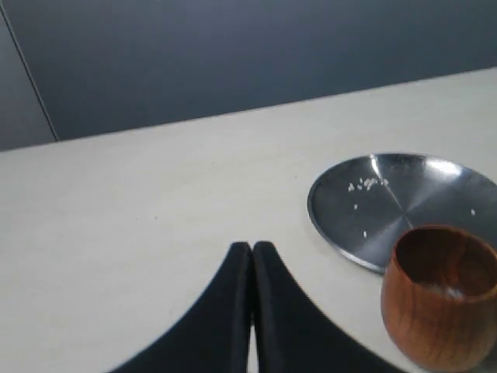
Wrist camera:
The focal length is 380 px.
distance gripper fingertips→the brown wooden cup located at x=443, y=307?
about 6.4 inches
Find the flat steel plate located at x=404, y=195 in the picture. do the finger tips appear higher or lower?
lower
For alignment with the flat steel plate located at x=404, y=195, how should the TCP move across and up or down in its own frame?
6.9 inches to the right, 4.2 inches down
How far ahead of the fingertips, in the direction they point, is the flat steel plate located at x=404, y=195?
about 11.5 inches
